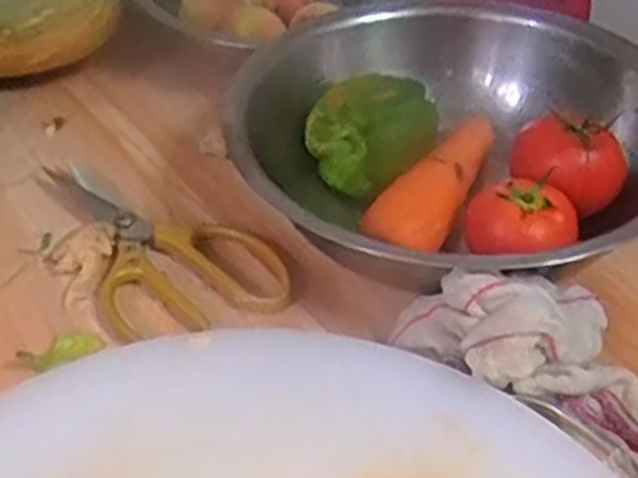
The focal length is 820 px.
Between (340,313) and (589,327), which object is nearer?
(589,327)

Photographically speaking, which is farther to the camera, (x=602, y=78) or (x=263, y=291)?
(x=602, y=78)

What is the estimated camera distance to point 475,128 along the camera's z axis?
593 millimetres

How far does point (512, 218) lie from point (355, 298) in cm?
10.7

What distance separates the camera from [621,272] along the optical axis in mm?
521

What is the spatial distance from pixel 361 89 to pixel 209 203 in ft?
0.449

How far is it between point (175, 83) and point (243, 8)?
3.55 inches

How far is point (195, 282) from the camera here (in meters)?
0.531

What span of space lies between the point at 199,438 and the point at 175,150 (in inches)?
12.16

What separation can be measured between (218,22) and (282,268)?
0.855 ft

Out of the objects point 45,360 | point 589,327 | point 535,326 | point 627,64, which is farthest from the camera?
point 627,64

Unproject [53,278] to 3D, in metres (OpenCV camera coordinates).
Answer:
(-0.171, 0.026, 0.538)

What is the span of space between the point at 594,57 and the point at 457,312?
10.71 inches

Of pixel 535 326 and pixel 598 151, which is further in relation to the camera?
pixel 598 151

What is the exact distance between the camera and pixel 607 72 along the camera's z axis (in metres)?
0.594

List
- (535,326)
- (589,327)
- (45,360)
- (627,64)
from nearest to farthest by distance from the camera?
(535,326)
(589,327)
(45,360)
(627,64)

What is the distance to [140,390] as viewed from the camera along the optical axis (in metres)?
0.410

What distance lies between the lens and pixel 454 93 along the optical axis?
66.4 cm

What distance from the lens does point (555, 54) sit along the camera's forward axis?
61.0 centimetres

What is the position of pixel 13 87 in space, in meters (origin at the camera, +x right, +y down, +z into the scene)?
(-0.253, -0.125, 0.691)

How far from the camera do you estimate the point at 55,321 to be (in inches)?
20.35

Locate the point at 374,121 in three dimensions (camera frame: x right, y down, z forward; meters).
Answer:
(0.038, -0.081, 0.567)

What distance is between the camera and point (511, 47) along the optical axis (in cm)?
61.5
